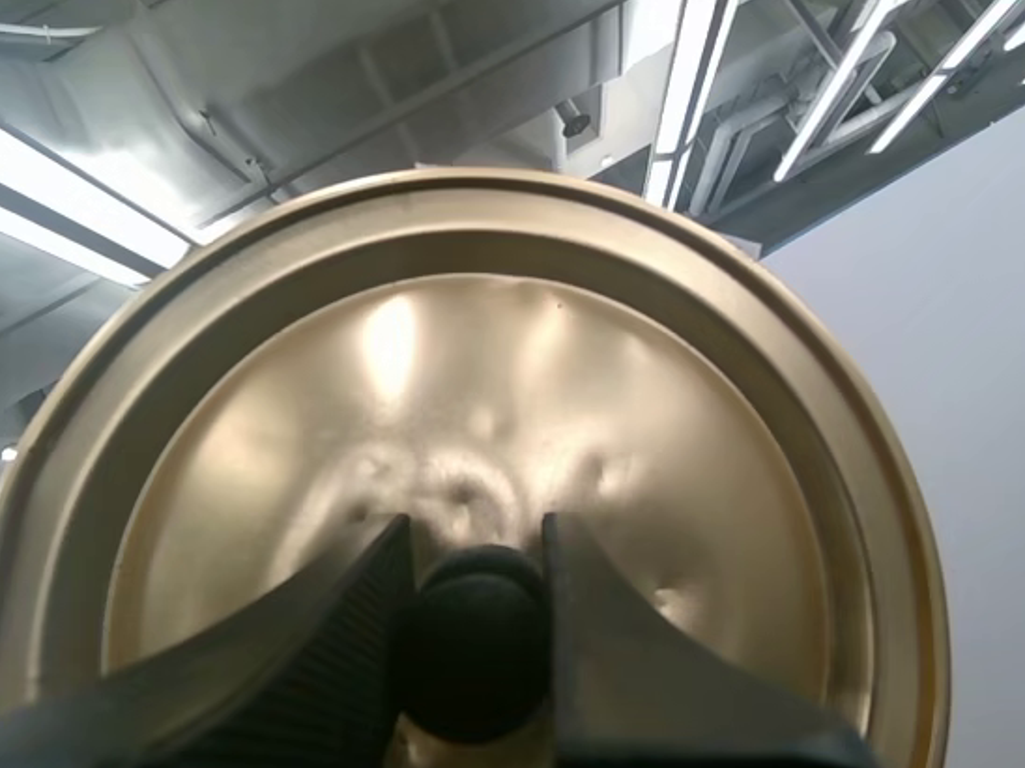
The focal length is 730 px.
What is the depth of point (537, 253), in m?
0.15
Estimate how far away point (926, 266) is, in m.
0.71
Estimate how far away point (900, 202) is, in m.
0.74
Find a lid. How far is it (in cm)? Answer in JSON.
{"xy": [474, 352], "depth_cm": 15.3}
